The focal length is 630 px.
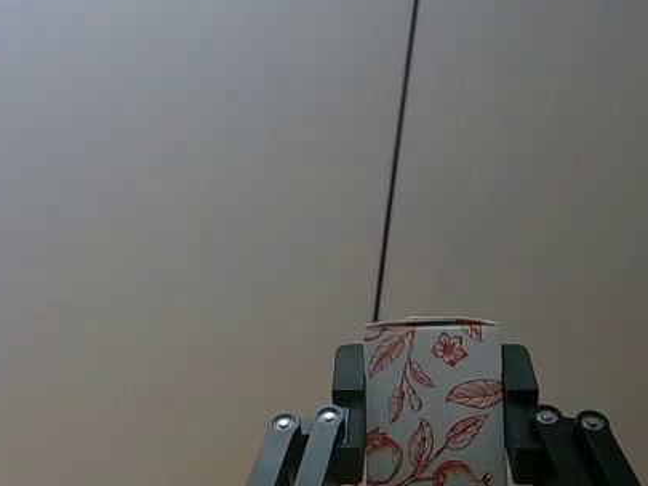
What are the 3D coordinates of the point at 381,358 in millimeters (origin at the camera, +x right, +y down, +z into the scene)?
(14, 29, 154)

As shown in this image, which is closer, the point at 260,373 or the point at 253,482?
the point at 253,482

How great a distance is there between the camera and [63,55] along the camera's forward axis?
1.482 ft

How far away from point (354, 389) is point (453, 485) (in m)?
0.034

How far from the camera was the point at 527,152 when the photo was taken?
45.3 cm

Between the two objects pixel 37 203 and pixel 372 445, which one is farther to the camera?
pixel 37 203

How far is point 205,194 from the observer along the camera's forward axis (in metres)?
0.457

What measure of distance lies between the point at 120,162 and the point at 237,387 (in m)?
0.179

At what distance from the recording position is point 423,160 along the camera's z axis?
1.495 feet

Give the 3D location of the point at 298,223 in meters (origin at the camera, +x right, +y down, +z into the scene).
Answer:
(-0.017, -0.014, 0.459)

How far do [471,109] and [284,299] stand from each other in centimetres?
19.5

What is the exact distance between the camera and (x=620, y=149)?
0.450m

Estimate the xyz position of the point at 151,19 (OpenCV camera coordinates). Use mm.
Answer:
(-119, -155, 451)

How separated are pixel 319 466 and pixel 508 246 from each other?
0.351 meters

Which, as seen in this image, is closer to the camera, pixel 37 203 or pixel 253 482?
pixel 253 482

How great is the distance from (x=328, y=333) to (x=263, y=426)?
83 millimetres

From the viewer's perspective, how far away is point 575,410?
46.2 cm

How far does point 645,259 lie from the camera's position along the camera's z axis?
1.490ft

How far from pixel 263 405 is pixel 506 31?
327mm

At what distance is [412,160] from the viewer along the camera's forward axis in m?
0.456

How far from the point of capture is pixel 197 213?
0.458 metres
